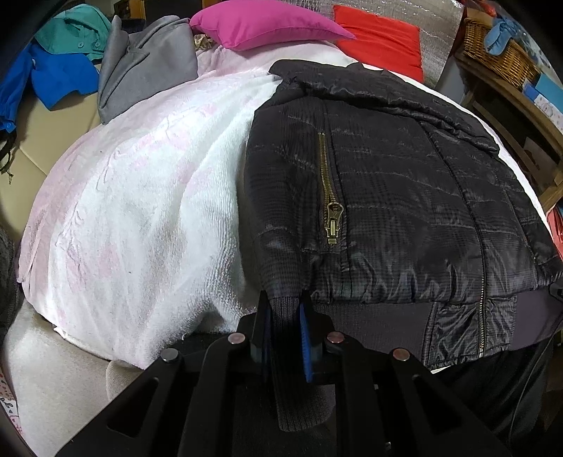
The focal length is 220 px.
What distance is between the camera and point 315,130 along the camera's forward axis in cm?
20.0

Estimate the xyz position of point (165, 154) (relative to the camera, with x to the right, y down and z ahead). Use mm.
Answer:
(-139, -100, 215)

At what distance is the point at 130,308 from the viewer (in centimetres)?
14.5

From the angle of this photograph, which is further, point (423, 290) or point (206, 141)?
point (206, 141)

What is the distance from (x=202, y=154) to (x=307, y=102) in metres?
0.149

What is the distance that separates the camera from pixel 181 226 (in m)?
0.160

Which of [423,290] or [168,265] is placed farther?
[168,265]

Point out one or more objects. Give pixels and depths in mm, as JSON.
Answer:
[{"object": "white towel", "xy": [140, 210], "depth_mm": 177}, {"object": "ribbed cuff", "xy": [285, 351], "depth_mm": 92}]

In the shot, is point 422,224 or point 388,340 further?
point 422,224

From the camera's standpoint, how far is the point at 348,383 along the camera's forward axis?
0.168 feet

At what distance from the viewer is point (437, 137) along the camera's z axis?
234 millimetres

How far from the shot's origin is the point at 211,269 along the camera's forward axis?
126 mm

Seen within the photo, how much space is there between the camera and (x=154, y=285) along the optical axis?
14.7 cm

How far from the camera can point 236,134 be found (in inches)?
8.75

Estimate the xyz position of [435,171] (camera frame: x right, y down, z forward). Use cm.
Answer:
(17.4, -7.6, 18.8)

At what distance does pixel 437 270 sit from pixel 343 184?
10.0cm

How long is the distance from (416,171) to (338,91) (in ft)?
0.538

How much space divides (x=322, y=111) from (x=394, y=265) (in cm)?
20.7
